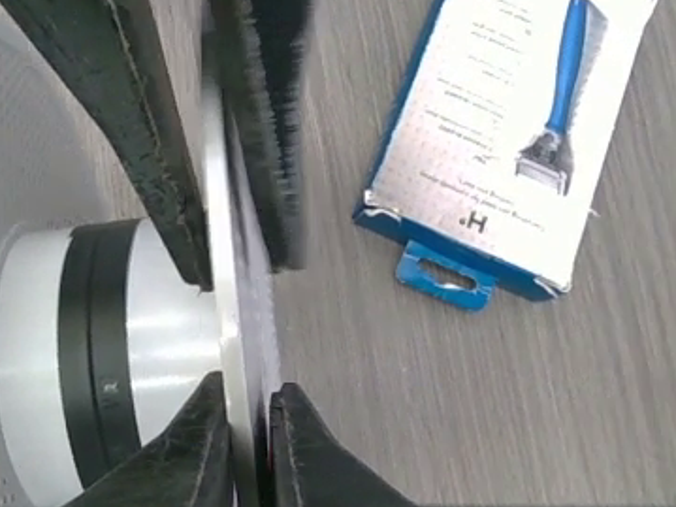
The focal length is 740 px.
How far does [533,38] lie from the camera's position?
41.8 centimetres

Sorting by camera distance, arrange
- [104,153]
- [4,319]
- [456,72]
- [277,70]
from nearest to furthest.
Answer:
[277,70] < [4,319] < [104,153] < [456,72]

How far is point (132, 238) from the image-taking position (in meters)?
0.186

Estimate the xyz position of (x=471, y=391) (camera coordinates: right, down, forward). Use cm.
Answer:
(7.0, 7.3, 39.4)

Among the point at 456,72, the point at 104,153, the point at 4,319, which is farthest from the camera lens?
the point at 456,72

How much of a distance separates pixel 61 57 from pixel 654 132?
0.427m

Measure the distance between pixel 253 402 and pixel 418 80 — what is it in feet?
0.987

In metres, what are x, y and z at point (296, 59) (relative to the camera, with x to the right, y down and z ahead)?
(-0.006, -0.028, 0.111)

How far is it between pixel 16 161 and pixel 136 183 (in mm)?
80

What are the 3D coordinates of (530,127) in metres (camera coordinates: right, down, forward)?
(0.100, -0.065, 0.404)

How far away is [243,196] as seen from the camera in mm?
129

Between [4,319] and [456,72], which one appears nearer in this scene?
[4,319]

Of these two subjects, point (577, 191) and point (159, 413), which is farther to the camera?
point (577, 191)

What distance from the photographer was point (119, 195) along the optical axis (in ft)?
1.230

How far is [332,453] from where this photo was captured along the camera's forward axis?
0.101 meters

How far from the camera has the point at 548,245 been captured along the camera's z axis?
38.9cm

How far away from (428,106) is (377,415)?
161 mm

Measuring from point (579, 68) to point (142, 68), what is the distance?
1.175ft

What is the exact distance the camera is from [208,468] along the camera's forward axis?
0.095 m

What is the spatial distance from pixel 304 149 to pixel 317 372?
0.124 meters

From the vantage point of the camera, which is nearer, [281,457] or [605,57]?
[281,457]

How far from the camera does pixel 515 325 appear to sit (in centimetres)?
40.9

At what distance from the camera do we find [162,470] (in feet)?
0.302
